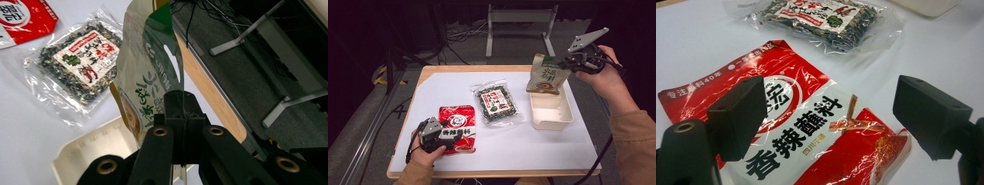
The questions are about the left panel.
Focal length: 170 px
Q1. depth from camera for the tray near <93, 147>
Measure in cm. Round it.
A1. 32 centimetres.

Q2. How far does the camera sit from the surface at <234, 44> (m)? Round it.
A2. 1.64 metres.

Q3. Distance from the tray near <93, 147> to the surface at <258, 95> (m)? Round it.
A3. 1.61 metres.

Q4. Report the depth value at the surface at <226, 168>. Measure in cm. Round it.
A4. 5 centimetres.

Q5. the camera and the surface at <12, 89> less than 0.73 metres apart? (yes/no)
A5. Yes.

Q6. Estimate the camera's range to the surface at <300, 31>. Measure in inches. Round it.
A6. 58 inches.

